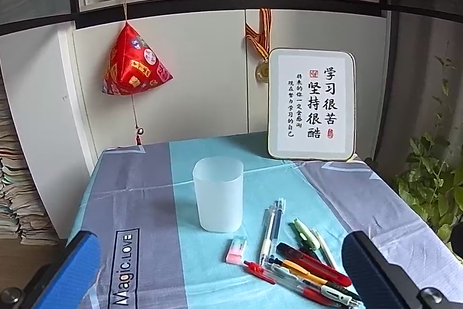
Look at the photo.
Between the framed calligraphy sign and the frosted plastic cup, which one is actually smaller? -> frosted plastic cup
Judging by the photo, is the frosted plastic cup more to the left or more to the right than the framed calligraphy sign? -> left
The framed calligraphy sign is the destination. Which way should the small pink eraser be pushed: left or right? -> right
